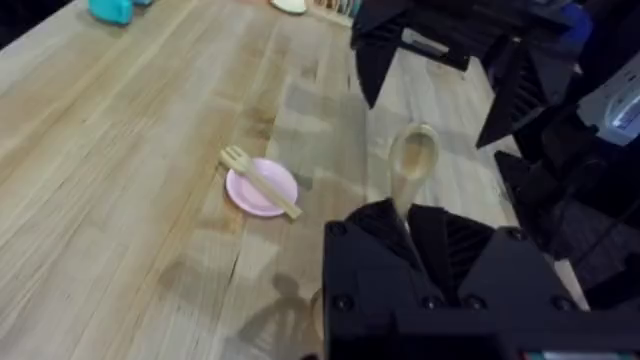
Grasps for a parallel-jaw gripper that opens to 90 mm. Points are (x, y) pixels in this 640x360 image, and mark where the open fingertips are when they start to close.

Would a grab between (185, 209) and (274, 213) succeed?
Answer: No

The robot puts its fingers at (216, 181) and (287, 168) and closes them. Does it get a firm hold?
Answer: Yes

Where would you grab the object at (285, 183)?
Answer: [[219, 185], [300, 193]]

